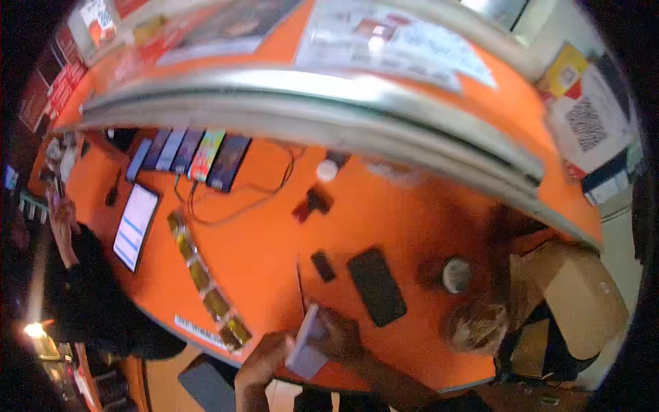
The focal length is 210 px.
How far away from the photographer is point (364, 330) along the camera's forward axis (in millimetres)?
373

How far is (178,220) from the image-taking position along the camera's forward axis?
42.9 centimetres

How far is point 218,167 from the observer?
18.90 inches

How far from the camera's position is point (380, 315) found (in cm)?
39.3

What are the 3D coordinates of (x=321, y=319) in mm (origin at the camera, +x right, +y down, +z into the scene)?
(-11, 217, 382)

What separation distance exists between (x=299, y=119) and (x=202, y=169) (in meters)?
0.43

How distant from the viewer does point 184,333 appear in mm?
374

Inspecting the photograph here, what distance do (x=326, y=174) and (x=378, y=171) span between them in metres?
0.12

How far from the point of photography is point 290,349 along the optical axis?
25.7 cm

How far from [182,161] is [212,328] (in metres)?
0.45

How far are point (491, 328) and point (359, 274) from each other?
0.32m

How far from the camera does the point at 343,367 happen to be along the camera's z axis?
0.33 m

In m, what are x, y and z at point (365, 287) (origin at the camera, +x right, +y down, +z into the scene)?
(0.081, 0.163, 0.423)

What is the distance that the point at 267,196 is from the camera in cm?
47.0

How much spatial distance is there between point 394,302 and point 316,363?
0.20 m

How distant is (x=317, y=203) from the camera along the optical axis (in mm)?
466

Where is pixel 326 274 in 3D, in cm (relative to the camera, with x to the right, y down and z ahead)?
(-0.2, 13.3, 43.1)
